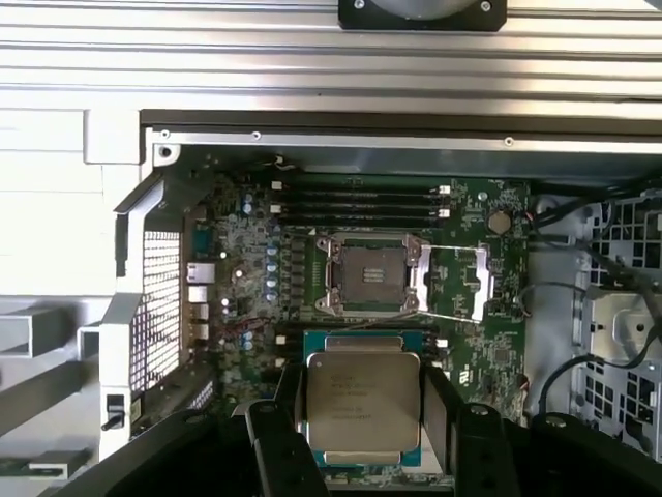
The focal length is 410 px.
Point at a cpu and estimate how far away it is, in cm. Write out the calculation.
Pixel: (361, 399)
Edge pixels: (362, 333), (362, 464)
Size in pixels = 464 - 333 = 131 px
Real size: about 4.9 cm
Distance = focal length * real size / size in pixels = 410 * 4.9 / 131 = 15.3 cm
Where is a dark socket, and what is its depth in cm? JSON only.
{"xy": [371, 275], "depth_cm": 37.1}
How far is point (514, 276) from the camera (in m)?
0.374
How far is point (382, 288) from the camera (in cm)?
37.1
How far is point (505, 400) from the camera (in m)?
0.377
